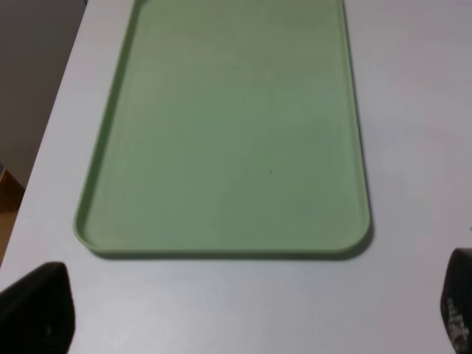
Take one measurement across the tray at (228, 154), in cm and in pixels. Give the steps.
True size ≈ 26.3 cm
Opposite edges: (100, 128), (358, 128)
Size in pixels = 358 − 100 = 258 px
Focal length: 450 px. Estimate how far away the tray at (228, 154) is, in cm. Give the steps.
Distance = focal length × true size / size in pixels = 450 × 26.3 / 258 = 45.9 cm
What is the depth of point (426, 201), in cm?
39.8
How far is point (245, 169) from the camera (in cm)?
43.1
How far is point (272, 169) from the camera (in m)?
0.428
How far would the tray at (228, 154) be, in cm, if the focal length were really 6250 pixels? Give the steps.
Distance = focal length × true size / size in pixels = 6250 × 26.3 / 258 = 637.1 cm
